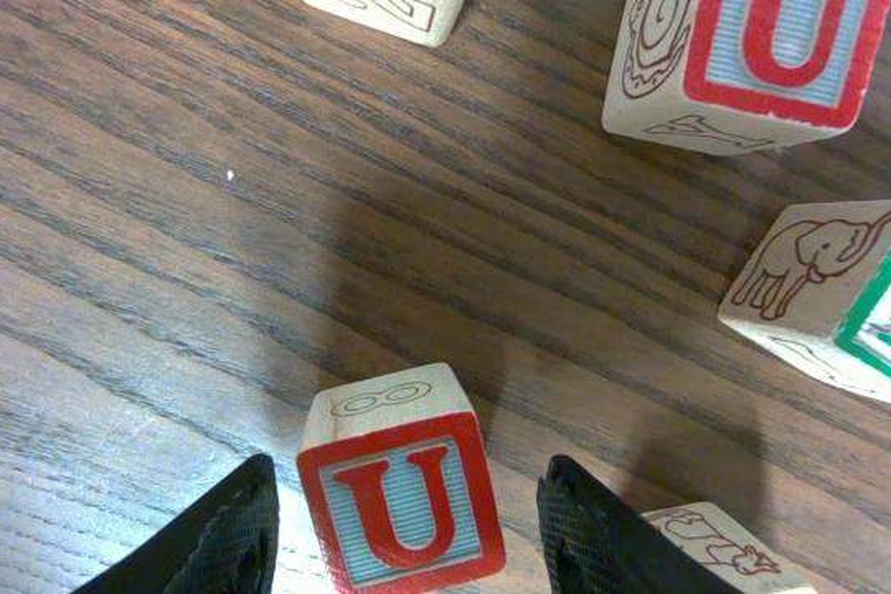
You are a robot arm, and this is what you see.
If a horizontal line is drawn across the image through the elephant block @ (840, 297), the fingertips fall below it.
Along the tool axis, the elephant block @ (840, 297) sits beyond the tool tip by 1.1 cm.
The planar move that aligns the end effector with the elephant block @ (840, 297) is 7.6 cm to the right and 3.2 cm up.
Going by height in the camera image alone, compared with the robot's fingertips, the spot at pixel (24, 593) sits lower.
